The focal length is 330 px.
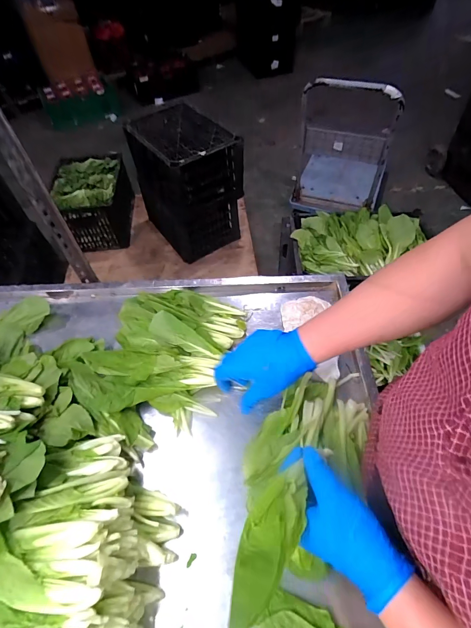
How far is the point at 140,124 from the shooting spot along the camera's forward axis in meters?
1.233

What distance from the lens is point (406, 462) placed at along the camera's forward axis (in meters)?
0.284

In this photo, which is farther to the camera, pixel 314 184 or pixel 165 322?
pixel 314 184

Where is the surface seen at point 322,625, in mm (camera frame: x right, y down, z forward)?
(100, 355, 374)

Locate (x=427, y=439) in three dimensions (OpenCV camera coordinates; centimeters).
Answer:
(16.6, 10.9, 28.4)

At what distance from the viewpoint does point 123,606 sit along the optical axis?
352 millimetres

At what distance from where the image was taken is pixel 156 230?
1636 millimetres

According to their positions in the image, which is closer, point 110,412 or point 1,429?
point 1,429

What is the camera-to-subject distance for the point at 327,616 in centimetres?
38.0

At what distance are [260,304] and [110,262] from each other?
3.502ft

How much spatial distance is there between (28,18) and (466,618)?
279.7cm

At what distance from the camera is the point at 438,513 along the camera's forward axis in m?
0.241

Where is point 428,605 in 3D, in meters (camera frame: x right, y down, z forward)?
(0.155, 0.233, 0.262)

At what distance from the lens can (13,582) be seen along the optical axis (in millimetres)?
314

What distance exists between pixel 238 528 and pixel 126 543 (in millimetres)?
147

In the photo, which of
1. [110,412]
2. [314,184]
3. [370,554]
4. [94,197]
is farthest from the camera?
[314,184]

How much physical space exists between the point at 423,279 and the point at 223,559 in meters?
0.432

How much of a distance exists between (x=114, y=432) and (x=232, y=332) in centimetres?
25.3

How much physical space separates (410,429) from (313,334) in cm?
15.2

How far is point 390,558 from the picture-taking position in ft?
0.953

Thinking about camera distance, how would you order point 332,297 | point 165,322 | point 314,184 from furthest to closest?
1. point 314,184
2. point 332,297
3. point 165,322

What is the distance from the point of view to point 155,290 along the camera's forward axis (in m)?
0.675

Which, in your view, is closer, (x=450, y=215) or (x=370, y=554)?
(x=370, y=554)
